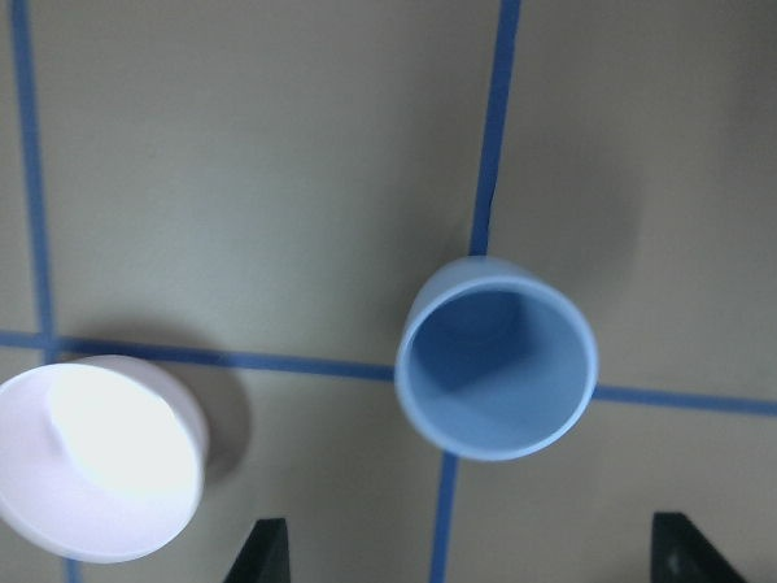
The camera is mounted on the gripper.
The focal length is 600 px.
**Question:** Tell me whether the hand should shift up or down, as the wrist camera sees it, to point at the cup at 497,362.
**Answer:** Up.

**Question:** Is the cup at 497,362 to the gripper's left or to its right?
**Answer:** Right.

**Question:** if the hand moves 30 cm straight ahead, does it still fall short of the cup at 497,362
**Answer:** No.

